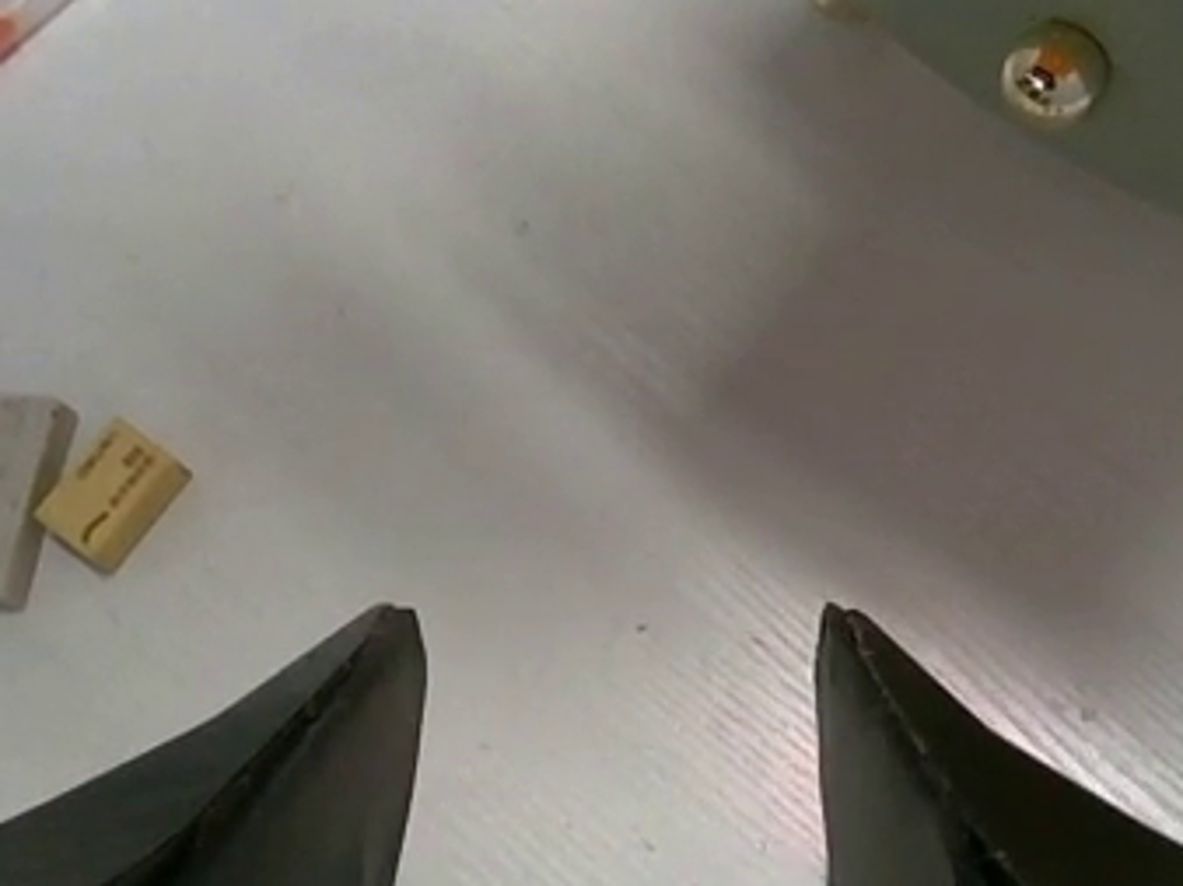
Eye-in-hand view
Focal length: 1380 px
Q1. Give your best guess for how wide the smaller knob seen at [1058, 75] is.
A1. 0.8 inches

Q2. What distance is the smaller knob seen at [1058, 75] from the camera at?
A2. 11.2 inches

